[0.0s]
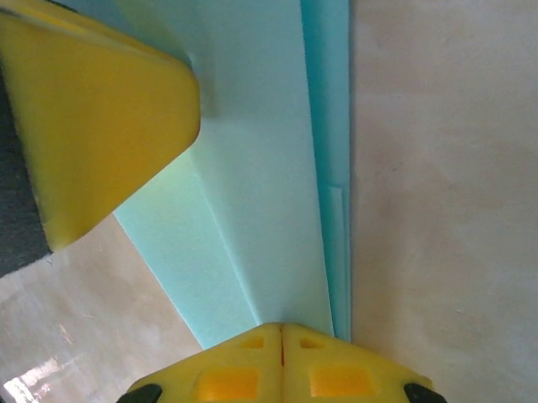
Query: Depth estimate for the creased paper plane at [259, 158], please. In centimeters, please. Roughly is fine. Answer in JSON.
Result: {"answer_cm": 8}
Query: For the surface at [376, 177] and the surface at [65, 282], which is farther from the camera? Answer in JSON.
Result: {"answer": "surface at [65, 282]"}
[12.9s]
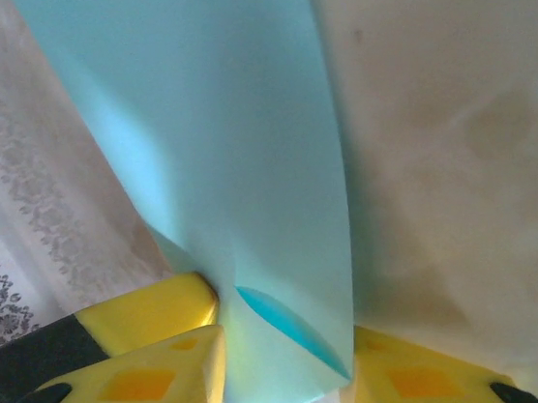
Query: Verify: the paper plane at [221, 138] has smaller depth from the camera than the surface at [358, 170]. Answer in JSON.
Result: {"answer": false}
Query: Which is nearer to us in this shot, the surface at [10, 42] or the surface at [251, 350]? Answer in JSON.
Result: {"answer": "surface at [251, 350]"}
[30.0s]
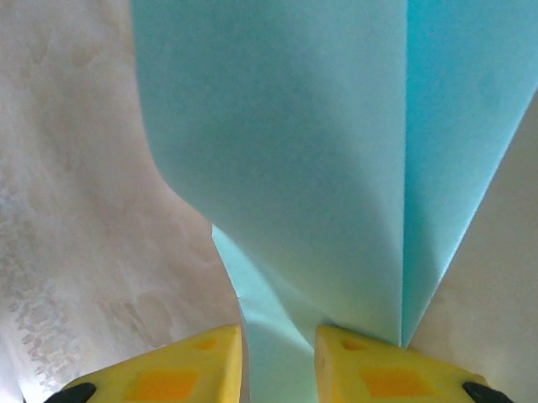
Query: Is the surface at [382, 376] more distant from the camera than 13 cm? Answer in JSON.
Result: {"answer": false}
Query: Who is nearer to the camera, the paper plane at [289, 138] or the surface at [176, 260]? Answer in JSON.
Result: {"answer": "paper plane at [289, 138]"}
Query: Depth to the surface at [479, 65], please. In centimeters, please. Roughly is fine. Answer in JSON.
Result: {"answer_cm": 5}
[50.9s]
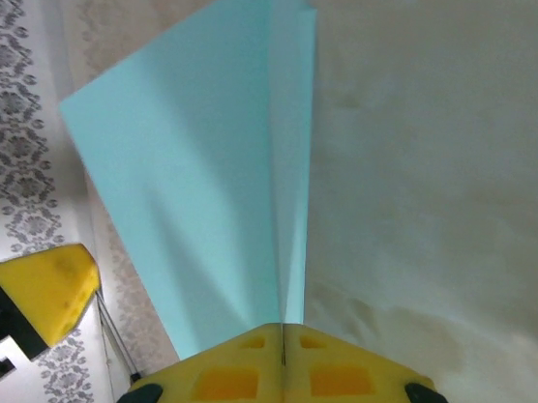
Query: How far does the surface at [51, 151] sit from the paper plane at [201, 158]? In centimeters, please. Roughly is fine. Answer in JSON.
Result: {"answer_cm": 55}
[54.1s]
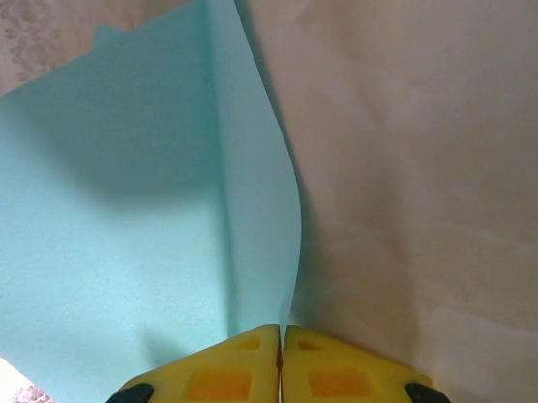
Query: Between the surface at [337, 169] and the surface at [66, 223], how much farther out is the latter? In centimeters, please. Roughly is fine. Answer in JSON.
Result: {"answer_cm": 4}
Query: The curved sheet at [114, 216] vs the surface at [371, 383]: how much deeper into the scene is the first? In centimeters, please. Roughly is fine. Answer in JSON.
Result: {"answer_cm": 5}
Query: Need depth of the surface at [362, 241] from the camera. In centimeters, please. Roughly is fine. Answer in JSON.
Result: {"answer_cm": 7}
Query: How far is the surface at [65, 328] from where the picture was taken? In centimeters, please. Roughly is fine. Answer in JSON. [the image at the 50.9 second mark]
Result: {"answer_cm": 23}
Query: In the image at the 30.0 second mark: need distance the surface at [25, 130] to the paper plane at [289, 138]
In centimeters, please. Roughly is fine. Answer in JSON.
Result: {"answer_cm": 17}
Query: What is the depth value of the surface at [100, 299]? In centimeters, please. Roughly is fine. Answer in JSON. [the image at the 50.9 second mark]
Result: {"answer_cm": 63}
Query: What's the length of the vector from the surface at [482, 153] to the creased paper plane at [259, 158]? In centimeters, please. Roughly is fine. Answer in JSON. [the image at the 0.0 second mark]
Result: {"answer_cm": 4}
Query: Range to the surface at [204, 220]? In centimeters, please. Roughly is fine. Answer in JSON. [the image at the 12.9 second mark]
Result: {"answer_cm": 11}
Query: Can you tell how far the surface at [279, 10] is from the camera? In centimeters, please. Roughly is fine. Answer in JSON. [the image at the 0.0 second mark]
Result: {"answer_cm": 7}
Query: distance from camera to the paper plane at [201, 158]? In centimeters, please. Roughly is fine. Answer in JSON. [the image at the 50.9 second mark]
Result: {"answer_cm": 10}
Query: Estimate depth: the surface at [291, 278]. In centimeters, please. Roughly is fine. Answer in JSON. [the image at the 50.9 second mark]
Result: {"answer_cm": 10}
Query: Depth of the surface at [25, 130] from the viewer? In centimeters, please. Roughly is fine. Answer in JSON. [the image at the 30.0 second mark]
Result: {"answer_cm": 19}
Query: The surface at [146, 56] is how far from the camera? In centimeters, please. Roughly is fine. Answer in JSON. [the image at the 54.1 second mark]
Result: {"answer_cm": 10}
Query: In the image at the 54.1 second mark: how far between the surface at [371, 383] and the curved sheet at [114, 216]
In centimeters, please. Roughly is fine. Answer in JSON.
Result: {"answer_cm": 8}
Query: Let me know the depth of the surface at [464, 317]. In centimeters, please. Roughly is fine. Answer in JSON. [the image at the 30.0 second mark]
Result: {"answer_cm": 7}
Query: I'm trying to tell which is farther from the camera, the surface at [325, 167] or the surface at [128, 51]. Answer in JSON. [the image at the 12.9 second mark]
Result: {"answer": "surface at [128, 51]"}
